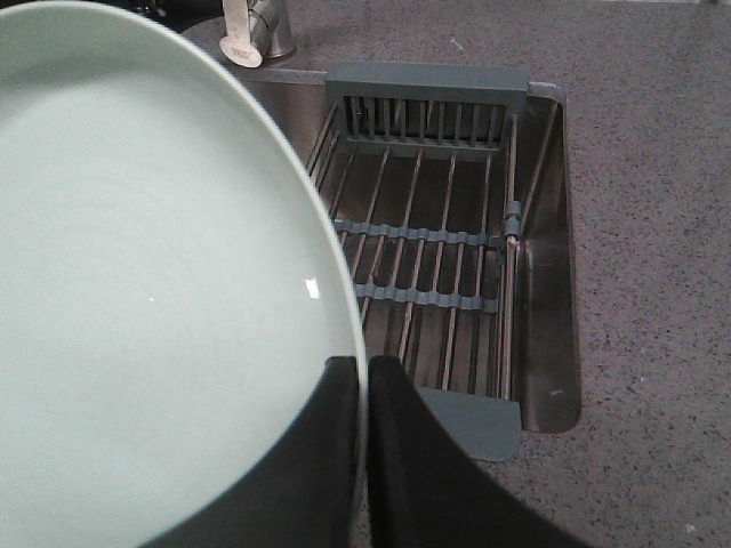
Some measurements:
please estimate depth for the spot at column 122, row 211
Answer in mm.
From the lens, the spot at column 122, row 211 is about 172 mm away.
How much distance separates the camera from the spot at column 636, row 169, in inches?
The spot at column 636, row 169 has a depth from the camera of 17.6 in.
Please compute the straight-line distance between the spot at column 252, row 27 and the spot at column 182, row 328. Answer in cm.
The distance of the spot at column 252, row 27 from the spot at column 182, row 328 is about 41.7 cm.
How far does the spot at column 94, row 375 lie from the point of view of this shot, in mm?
The spot at column 94, row 375 is at a depth of 171 mm.
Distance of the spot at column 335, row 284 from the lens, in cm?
In this image, the depth of the spot at column 335, row 284 is roughly 15.0 cm.
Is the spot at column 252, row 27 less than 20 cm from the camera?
No
